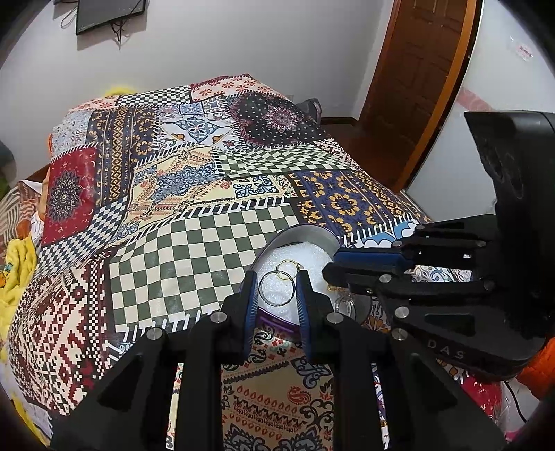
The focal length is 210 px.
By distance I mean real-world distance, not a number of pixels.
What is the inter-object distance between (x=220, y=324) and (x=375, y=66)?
7.315 ft

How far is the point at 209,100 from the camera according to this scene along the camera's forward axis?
538 millimetres

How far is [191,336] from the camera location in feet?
0.218

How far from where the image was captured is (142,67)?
762mm

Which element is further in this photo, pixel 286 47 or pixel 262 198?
pixel 286 47

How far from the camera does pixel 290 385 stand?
0.387ft

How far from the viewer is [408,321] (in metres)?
0.074

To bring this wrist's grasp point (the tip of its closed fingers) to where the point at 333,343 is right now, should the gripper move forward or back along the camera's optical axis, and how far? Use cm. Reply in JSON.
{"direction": "back", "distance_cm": 6.2}

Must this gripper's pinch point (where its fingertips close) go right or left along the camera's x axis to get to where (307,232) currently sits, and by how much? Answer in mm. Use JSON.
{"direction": "right", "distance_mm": 26}

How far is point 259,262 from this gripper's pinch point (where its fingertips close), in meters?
0.036

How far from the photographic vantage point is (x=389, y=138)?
5.357 feet

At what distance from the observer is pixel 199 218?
201mm

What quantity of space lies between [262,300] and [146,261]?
0.364 feet

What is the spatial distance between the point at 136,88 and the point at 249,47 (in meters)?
0.742

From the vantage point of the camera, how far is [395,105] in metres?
1.444

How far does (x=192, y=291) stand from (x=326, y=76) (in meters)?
1.885

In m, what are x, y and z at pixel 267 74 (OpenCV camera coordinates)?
(-0.075, -1.046, 1.235)

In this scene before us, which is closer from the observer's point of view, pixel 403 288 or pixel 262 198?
pixel 403 288

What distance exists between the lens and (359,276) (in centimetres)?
12.3

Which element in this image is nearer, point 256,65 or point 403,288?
point 403,288

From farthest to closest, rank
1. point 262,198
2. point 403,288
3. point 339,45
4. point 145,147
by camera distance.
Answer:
point 339,45
point 145,147
point 262,198
point 403,288

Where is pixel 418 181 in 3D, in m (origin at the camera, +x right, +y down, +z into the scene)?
(0.819, -0.243, 1.037)

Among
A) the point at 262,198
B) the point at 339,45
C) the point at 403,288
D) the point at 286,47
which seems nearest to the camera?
the point at 403,288

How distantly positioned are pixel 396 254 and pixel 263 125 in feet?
1.657

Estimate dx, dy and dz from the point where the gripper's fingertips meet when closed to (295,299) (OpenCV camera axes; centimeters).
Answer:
(1.3, 2.2, 1.9)

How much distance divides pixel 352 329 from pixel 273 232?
0.152 metres

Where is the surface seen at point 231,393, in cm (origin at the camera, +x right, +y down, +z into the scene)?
(-3.2, 11.7, 10.9)
